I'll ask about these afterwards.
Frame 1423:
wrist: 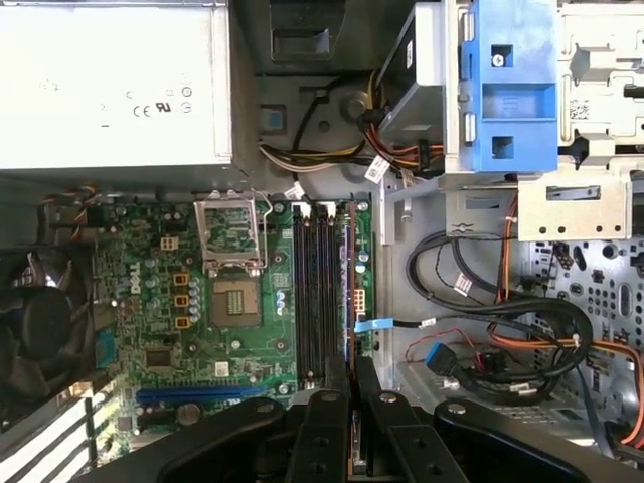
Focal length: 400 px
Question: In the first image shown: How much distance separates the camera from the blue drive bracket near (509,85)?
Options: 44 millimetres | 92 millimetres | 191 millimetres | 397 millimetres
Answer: 191 millimetres

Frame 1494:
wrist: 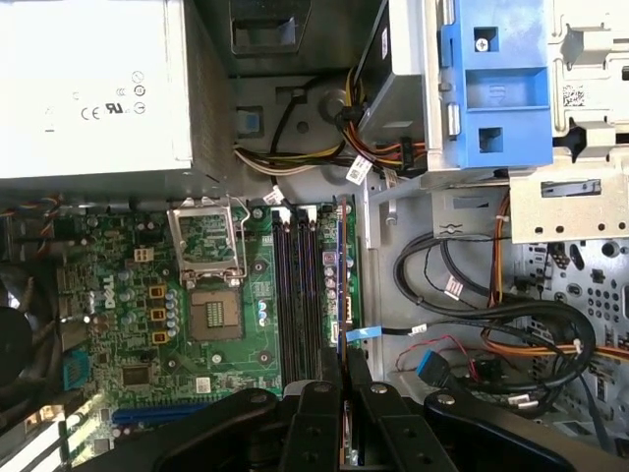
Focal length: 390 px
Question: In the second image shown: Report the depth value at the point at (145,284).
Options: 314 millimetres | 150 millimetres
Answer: 314 millimetres

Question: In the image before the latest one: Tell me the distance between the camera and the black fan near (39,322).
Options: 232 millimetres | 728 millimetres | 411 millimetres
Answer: 232 millimetres

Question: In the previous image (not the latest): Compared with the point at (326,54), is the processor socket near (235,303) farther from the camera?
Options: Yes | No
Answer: Yes

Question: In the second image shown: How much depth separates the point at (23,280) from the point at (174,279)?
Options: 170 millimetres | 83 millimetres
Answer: 83 millimetres

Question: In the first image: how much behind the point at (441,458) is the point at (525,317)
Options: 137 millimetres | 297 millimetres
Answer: 297 millimetres

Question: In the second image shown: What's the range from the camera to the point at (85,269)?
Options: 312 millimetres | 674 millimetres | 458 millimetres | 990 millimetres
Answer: 312 millimetres

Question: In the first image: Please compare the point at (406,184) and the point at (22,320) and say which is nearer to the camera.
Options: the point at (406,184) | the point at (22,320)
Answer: the point at (22,320)

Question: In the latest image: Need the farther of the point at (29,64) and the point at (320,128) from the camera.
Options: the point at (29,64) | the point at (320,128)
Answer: the point at (320,128)

